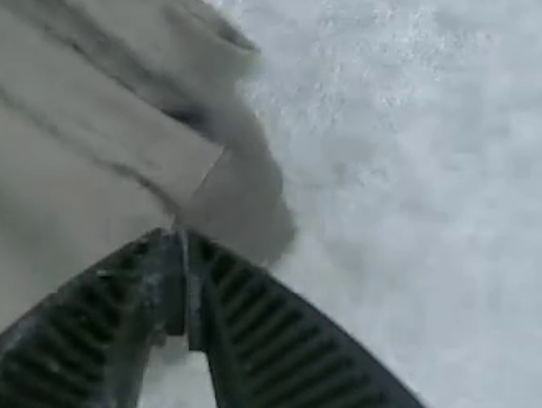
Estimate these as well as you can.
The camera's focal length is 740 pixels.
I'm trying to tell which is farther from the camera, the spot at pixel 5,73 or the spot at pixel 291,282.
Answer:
the spot at pixel 291,282
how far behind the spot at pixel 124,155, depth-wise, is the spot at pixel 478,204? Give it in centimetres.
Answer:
roughly 10.4 centimetres
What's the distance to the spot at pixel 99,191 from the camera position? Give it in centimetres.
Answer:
roughly 18.3 centimetres
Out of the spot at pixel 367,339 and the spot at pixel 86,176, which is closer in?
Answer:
the spot at pixel 86,176
